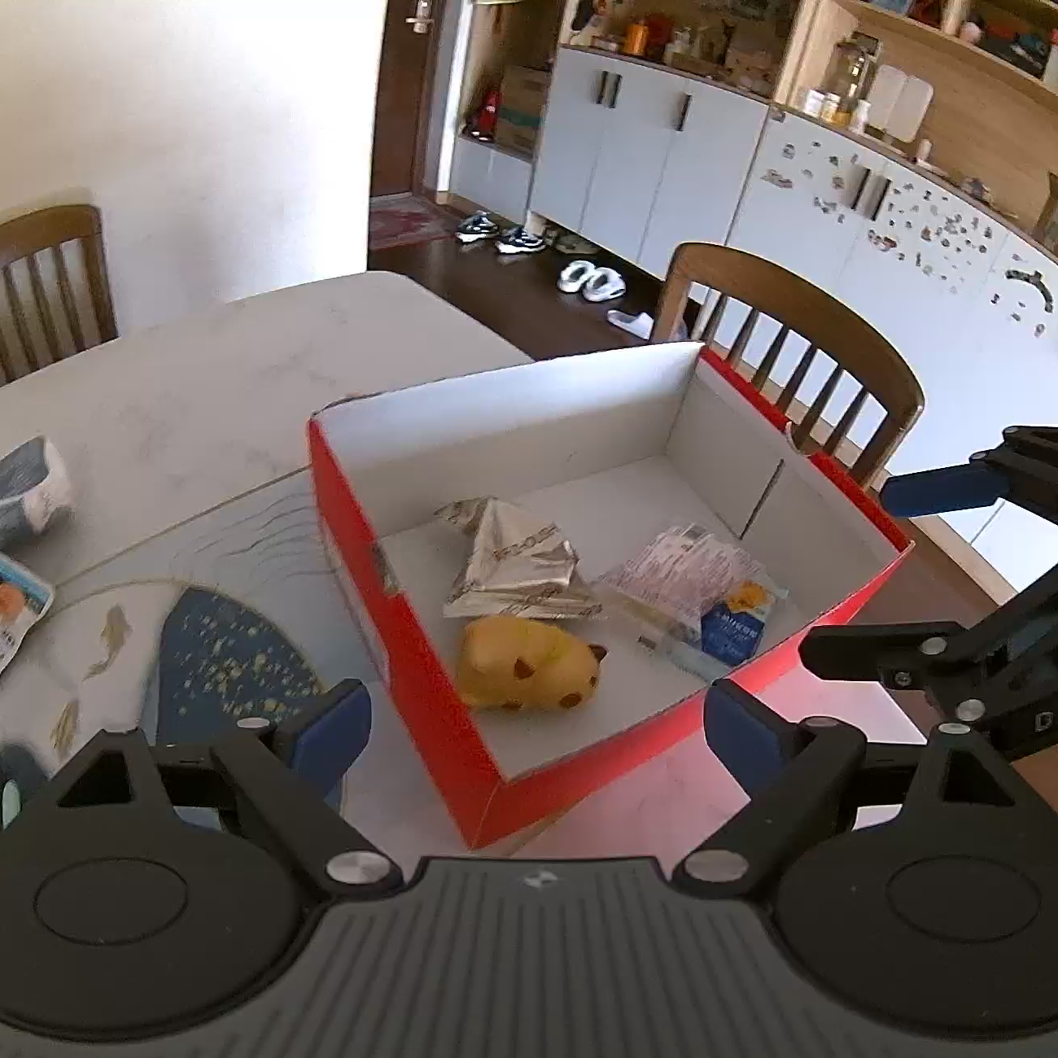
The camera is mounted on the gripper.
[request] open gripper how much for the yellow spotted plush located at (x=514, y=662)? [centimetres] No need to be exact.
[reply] The yellow spotted plush located at (x=514, y=662): about 4 centimetres.
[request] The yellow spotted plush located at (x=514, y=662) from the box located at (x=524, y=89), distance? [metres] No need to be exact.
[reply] They're about 2.71 metres apart.
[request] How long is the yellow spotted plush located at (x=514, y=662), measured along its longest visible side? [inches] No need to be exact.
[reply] About 3 inches.
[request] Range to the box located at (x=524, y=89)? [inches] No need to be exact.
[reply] Looks like 83 inches.
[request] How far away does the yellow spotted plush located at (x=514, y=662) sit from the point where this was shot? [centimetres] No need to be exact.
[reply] About 29 centimetres from the camera.
